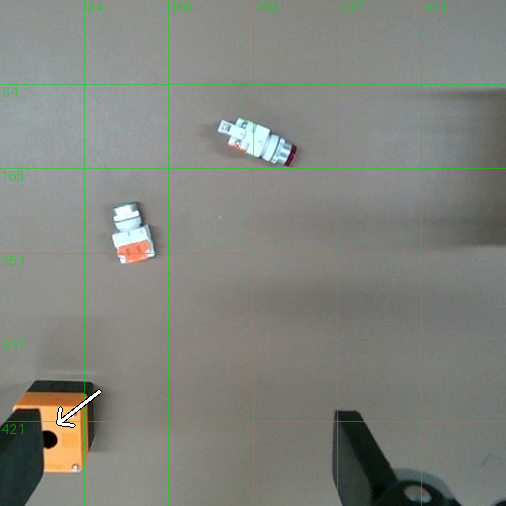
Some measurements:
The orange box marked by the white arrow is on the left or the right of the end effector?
Left.
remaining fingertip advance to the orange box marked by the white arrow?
~34.5 centimetres.
